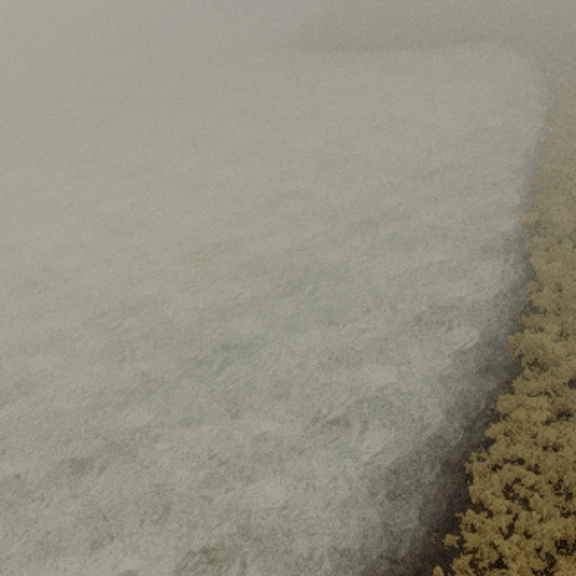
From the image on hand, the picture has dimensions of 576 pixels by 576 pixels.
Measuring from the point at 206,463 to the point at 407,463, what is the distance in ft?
16.9

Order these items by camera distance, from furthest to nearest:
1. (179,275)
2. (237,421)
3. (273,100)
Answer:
(273,100)
(179,275)
(237,421)

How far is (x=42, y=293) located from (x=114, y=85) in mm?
34222

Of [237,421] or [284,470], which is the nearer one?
[284,470]

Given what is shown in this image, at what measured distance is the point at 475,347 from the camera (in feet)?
57.2

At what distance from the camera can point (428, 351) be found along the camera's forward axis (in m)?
17.7

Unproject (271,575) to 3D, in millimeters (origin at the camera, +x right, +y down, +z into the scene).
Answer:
(-354, 6247, 11852)

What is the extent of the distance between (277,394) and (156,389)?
387 cm

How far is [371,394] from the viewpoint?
1641cm

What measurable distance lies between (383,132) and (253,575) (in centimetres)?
2740

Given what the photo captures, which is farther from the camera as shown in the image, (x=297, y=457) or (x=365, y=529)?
(x=297, y=457)

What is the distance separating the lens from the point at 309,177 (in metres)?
30.3

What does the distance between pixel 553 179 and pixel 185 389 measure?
1723 centimetres

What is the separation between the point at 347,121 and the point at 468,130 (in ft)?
24.3

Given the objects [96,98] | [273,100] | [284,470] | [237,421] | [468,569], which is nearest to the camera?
[468,569]

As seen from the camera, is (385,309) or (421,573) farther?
(385,309)

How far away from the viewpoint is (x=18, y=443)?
16.0 metres

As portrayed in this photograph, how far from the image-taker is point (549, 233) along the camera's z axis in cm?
2205
